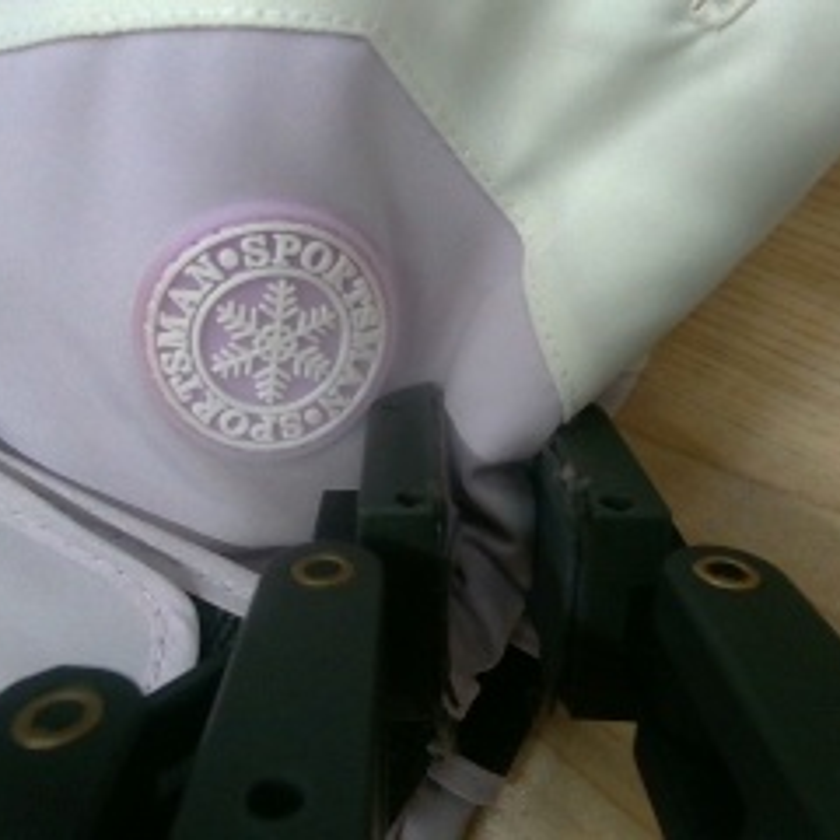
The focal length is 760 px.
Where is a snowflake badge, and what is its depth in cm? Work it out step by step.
Pixel: (267, 334)
Endpoints: (145, 334), (386, 334)
Size in pixels = 386 − 145 = 241 px
Real size ≈ 2.8 cm
Depth = focal length × real size ÷ size in pixels = 760 × 2.8 ÷ 241 = 8.8 cm
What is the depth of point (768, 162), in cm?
8.2
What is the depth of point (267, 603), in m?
0.065
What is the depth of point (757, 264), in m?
0.123
